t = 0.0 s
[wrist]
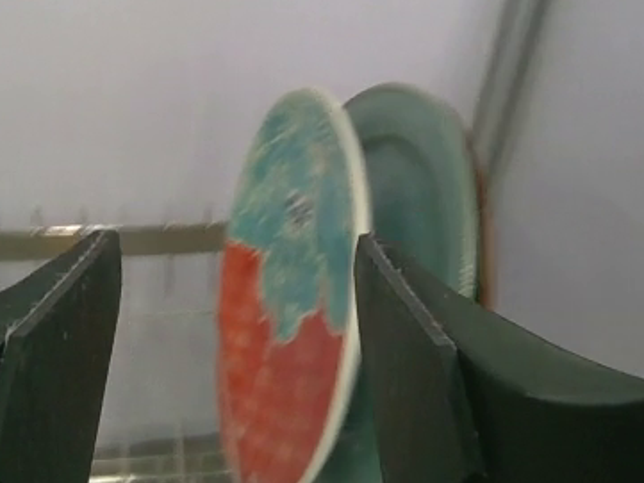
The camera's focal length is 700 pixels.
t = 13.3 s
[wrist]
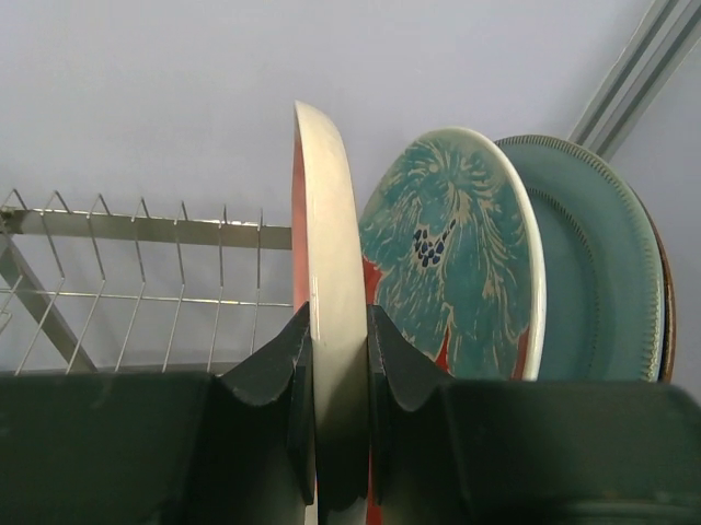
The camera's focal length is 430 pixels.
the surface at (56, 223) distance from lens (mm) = 327
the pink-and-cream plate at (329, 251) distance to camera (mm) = 105
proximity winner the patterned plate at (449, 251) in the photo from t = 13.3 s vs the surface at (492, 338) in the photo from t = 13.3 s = surface at (492, 338) in the photo from t = 13.3 s
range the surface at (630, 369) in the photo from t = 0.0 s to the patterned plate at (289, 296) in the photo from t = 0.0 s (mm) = 249
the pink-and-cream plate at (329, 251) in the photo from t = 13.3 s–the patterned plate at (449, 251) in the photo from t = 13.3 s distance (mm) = 137
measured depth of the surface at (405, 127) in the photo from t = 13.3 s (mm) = 378
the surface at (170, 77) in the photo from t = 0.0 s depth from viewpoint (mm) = 503
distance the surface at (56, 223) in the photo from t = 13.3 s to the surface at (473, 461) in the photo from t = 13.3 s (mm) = 382
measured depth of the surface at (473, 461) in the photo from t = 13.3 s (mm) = 30
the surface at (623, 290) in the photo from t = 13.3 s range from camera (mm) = 168
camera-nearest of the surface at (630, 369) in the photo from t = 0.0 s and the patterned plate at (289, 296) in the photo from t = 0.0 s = patterned plate at (289, 296) in the photo from t = 0.0 s
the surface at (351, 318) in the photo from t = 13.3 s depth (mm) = 103
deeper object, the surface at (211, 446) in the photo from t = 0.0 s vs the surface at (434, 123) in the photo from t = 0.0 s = surface at (211, 446) in the photo from t = 0.0 s
